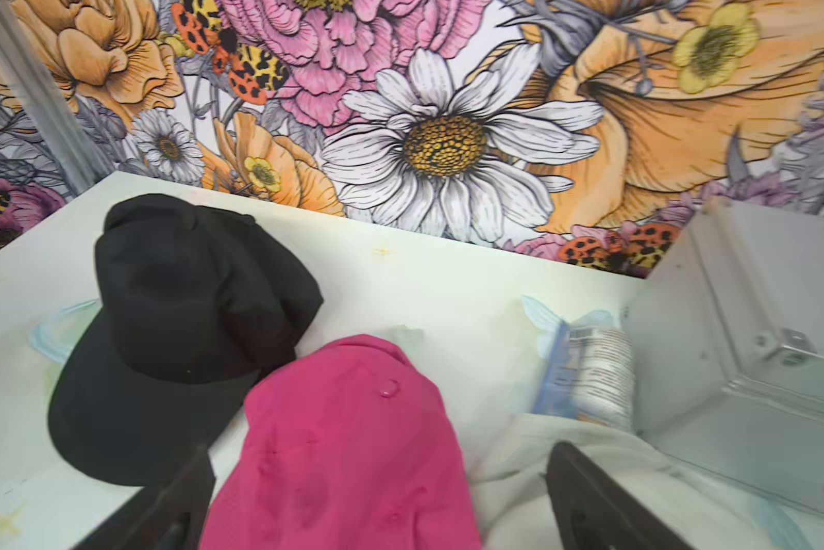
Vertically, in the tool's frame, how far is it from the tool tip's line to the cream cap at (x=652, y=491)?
down 10.3 cm
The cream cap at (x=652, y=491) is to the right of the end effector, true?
yes
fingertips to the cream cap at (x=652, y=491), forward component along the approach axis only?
5.5 cm
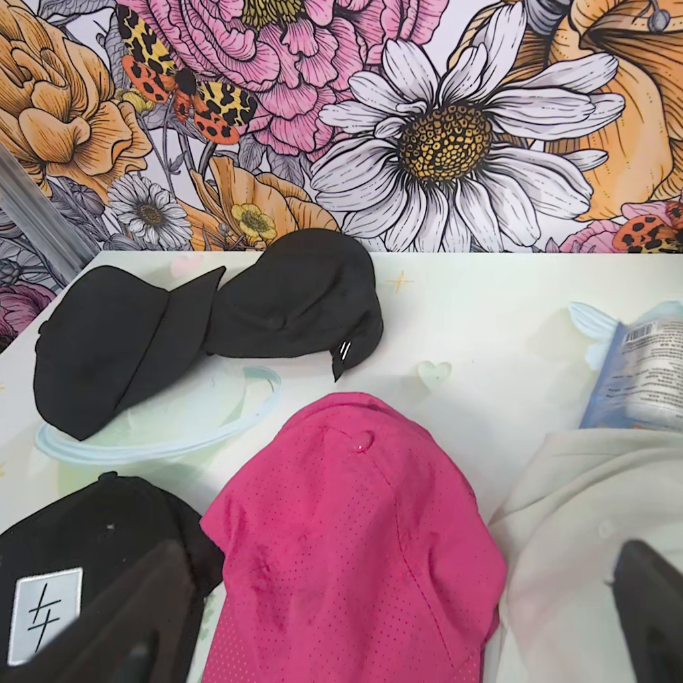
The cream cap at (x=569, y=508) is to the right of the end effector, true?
yes
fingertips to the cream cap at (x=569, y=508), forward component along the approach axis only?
10.6 cm
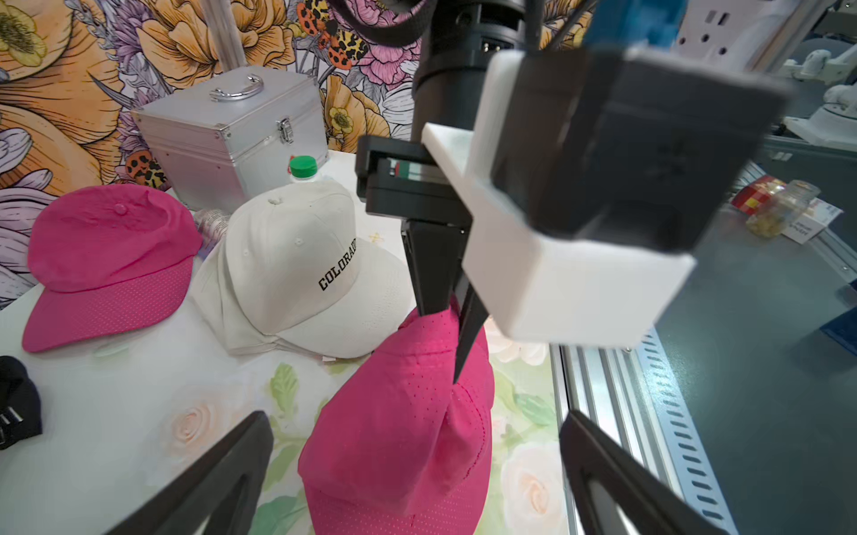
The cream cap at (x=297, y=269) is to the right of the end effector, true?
no
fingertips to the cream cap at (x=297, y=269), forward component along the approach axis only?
23.6 cm
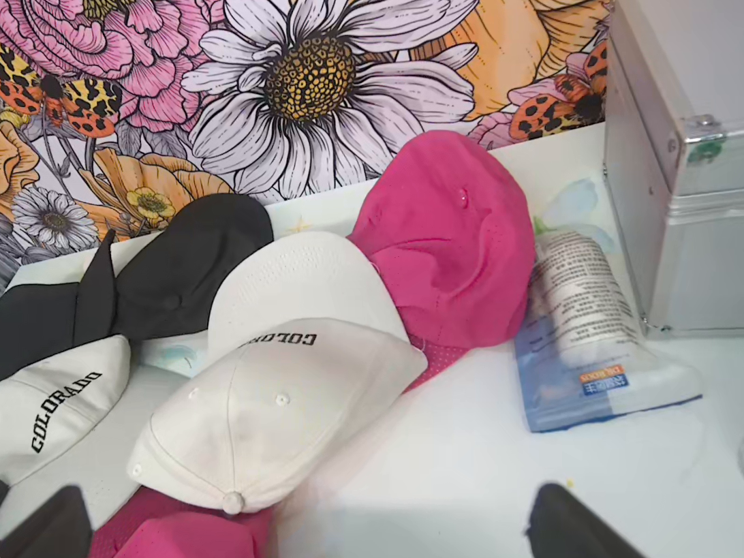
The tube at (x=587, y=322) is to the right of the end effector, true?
yes
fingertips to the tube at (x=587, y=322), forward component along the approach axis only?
18.4 cm
